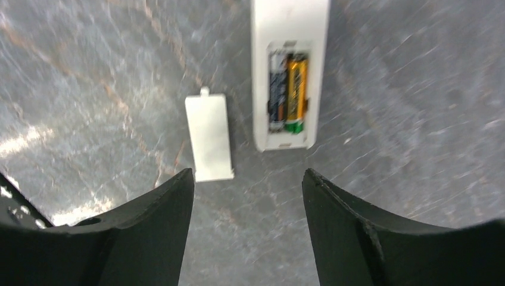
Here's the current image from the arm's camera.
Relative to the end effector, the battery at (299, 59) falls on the right.
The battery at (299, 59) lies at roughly 5.1 inches from the camera.
